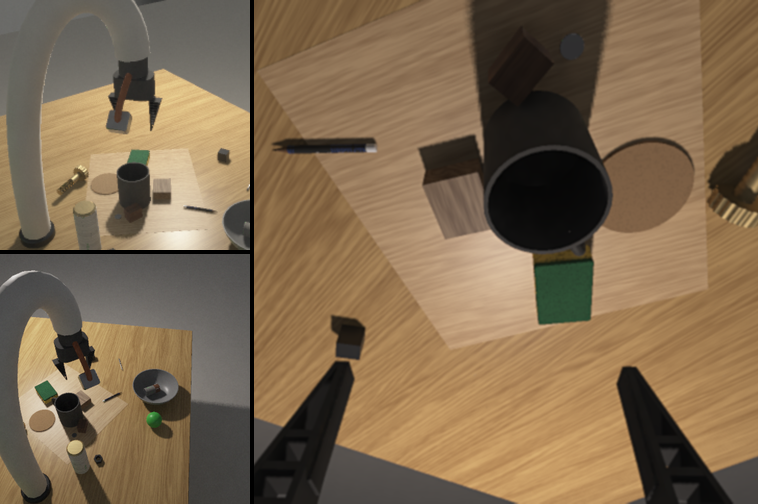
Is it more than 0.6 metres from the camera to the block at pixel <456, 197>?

no

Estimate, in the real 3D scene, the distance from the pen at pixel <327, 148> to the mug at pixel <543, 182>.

Straight-line distance, the pen at pixel <327, 148> to the mug at pixel <543, 182>: 0.189 metres.

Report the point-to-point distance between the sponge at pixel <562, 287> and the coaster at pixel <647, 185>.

As the crow flies, the sponge at pixel <562, 287> to the coaster at pixel <647, 185> is 0.131 metres.

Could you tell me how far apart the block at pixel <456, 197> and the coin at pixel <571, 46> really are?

The distance of the block at pixel <456, 197> from the coin at pixel <571, 46> is about 0.149 metres.

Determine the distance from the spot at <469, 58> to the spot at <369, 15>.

As the crow flies, the spot at <469, 58> to the spot at <369, 15> is 0.076 metres.

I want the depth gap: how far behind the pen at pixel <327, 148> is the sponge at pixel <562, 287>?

The camera's distance to the sponge at pixel <562, 287> is greater than its distance to the pen at pixel <327, 148> by 0.090 metres.

